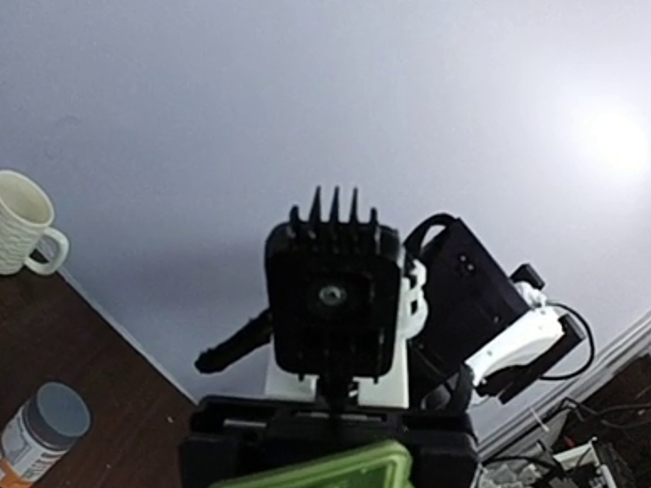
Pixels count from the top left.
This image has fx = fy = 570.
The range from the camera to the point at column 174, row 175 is 729 millimetres.
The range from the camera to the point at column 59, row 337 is 616 millimetres.
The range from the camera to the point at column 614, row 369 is 756 millimetres.
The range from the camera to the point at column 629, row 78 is 671 millimetres.
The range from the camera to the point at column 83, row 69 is 697 millimetres.
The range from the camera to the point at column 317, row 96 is 698 millimetres.
